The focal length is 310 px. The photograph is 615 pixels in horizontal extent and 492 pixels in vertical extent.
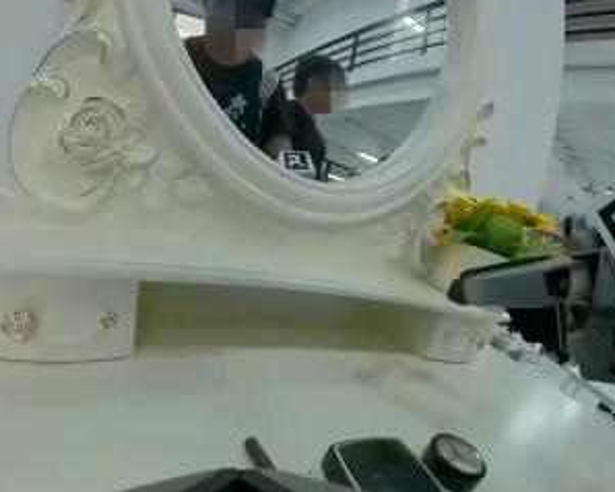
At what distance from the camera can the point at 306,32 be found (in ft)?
16.707

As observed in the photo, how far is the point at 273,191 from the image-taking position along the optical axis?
362 mm

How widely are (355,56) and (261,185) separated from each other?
519.9 centimetres

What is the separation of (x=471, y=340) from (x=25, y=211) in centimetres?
59.6

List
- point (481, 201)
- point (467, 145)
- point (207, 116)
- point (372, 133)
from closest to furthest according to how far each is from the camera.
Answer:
point (207, 116), point (481, 201), point (467, 145), point (372, 133)

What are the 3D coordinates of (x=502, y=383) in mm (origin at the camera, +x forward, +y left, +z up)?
(427, -307, -191)

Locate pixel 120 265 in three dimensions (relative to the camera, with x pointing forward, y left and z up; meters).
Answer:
(0.191, 0.128, -0.010)

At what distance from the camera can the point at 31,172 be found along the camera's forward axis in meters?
0.231

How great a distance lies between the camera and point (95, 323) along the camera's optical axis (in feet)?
0.638

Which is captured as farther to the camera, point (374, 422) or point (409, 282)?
point (409, 282)

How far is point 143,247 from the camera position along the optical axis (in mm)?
256

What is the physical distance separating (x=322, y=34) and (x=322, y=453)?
19.509ft

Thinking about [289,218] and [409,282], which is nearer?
[289,218]

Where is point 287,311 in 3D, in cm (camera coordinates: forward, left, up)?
(40.9, 2.5, -8.6)

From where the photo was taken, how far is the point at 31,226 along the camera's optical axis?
0.757 feet

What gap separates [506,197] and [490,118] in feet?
0.542

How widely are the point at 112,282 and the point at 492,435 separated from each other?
0.386m

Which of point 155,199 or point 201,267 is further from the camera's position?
point 155,199

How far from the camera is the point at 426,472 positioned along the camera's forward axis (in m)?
0.172

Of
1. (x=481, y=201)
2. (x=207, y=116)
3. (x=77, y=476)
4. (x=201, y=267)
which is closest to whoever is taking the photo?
(x=77, y=476)

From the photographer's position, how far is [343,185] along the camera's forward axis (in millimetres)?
419

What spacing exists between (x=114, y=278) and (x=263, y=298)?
0.711 feet

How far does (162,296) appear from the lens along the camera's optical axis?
31.8cm
